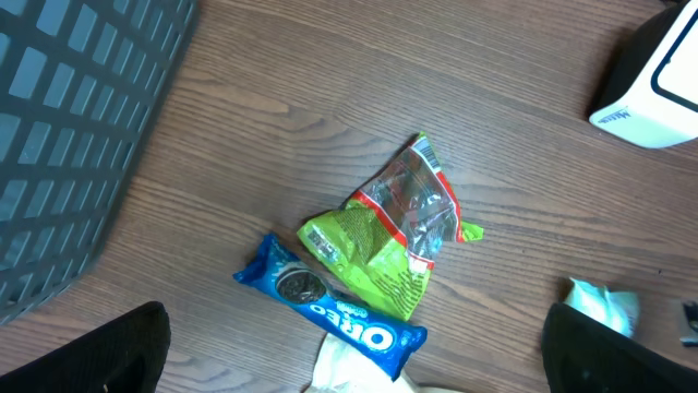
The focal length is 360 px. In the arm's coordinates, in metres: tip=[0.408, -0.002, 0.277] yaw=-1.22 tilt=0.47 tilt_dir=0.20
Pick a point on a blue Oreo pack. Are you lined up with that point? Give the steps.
Blue Oreo pack: pixel (378, 334)
Spot straight below the gripper: (329, 235)
Error right in the image ≈ 0.049 m
Error up in the image ≈ -0.094 m
Image right, in the arm's axes = (cos(yaw), sin(yaw)) = (cos(-1.22), sin(-1.22)) = (0.344, -0.939)
Image up, in the arm's axes = (-sin(yaw), cos(yaw)) = (0.939, 0.344)
Move = error right * image right + error up * image up = 0.049 * (0.344, -0.939) + (-0.094) * (0.939, 0.344) = (-0.071, -0.078) m
New position = tip + move = (0.408, -0.002) + (-0.071, -0.078) = (0.337, -0.080) m
Length of the move = sqrt((-0.071)^2 + (-0.078)^2) = 0.105 m
Lined up (within 0.02 m)? 0.105 >= 0.02, so no
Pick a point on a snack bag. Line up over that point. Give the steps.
Snack bag: pixel (376, 239)
Spot straight below the gripper: (329, 235)
Error right in the image ≈ 0.046 m
Error up in the image ≈ -0.003 m
Image right, in the arm's axes = (cos(yaw), sin(yaw)) = (cos(-1.22), sin(-1.22)) = (0.344, -0.939)
Image up, in the arm's axes = (-sin(yaw), cos(yaw)) = (0.939, 0.344)
Move = error right * image right + error up * image up = 0.046 * (0.344, -0.939) + (-0.003) * (0.939, 0.344) = (0.013, -0.044) m
New position = tip + move = (0.408, -0.002) + (0.013, -0.044) = (0.421, -0.046) m
Length of the move = sqrt(0.013^2 + (-0.044)^2) = 0.046 m
Lined up before the move (within 0.02 m)? 0.046 >= 0.02, so no
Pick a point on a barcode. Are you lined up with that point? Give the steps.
Barcode: pixel (422, 147)
Spot straight below the gripper: (329, 235)
Error right in the image ≈ 0.091 m
Error up in the image ≈ 0.087 m
Image right, in the arm's axes = (cos(yaw), sin(yaw)) = (cos(-1.22), sin(-1.22)) = (0.344, -0.939)
Image up, in the arm's axes = (-sin(yaw), cos(yaw)) = (0.939, 0.344)
Move = error right * image right + error up * image up = 0.091 * (0.344, -0.939) + 0.087 * (0.939, 0.344) = (0.113, -0.056) m
New position = tip + move = (0.408, -0.002) + (0.113, -0.056) = (0.521, -0.058) m
Length of the move = sqrt(0.113^2 + (-0.056)^2) = 0.126 m
Lined up (within 0.02 m)? 0.126 >= 0.02, so no
